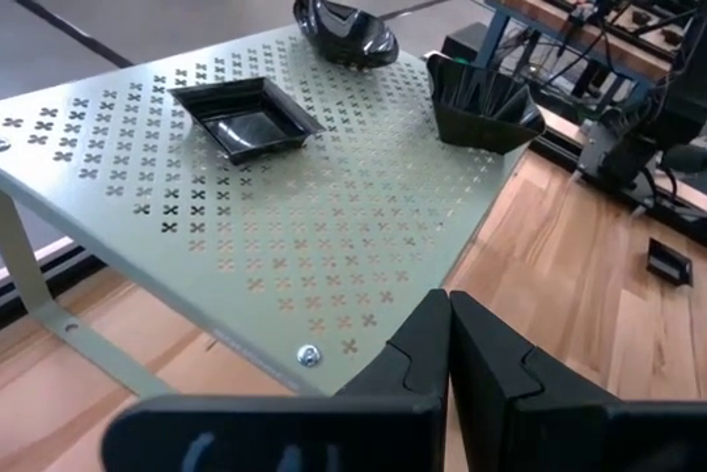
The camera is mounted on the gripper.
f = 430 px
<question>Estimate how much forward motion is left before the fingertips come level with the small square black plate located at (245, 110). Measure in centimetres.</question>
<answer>17 centimetres</answer>
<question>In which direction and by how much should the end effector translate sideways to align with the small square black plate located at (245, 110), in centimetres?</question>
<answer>11 centimetres left</answer>
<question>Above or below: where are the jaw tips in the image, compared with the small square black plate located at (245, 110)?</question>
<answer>below</answer>
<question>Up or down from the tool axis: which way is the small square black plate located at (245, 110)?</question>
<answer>up</answer>
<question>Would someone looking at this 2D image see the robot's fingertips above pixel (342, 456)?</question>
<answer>yes</answer>
